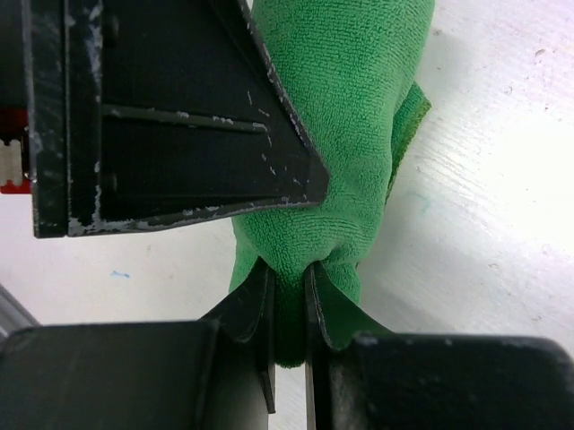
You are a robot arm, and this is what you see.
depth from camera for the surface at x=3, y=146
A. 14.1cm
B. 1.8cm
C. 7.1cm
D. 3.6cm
C.
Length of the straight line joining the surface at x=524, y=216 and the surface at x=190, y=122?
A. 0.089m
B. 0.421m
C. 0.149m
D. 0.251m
C.
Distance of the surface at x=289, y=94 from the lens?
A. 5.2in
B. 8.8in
A.
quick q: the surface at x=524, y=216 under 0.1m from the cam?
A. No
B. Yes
A.
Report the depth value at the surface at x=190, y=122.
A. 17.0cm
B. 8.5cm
B.
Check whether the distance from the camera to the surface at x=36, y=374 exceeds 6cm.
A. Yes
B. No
B.
